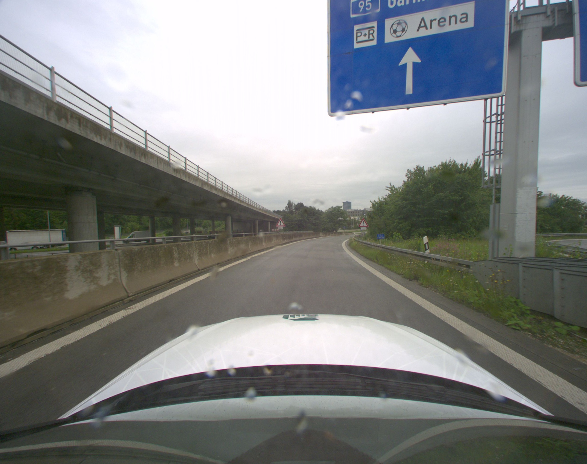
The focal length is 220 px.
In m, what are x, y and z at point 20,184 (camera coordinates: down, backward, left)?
(-3.10, -15.05, 18.96)

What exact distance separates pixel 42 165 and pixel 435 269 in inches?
635

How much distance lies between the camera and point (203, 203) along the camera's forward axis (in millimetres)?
28313

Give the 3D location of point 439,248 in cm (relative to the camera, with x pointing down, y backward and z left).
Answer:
(71, -882, -568)

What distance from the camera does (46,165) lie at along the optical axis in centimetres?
983

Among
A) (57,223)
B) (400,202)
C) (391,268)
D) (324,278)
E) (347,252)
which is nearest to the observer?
(324,278)

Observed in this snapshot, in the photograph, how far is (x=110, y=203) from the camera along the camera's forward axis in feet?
75.7

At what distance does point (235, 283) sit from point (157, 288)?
1.86 metres

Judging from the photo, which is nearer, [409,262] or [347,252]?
[409,262]

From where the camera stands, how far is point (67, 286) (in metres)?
3.54

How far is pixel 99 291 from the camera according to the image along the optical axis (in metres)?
4.11

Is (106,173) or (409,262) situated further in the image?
(106,173)

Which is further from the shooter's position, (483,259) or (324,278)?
(324,278)

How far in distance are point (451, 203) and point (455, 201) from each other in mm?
1666

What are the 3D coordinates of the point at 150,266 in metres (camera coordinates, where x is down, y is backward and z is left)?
(0.88, -5.47, 3.66)

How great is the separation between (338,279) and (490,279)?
11.5 ft

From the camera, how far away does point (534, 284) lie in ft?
12.7

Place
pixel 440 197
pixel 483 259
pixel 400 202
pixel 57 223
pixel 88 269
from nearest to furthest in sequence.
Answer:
pixel 88 269 < pixel 483 259 < pixel 440 197 < pixel 400 202 < pixel 57 223

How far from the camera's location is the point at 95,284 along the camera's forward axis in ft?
13.3

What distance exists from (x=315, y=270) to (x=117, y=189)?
14.2m

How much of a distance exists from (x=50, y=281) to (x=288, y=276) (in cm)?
515

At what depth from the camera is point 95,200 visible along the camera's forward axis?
498 inches

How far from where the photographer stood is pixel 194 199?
2241 cm
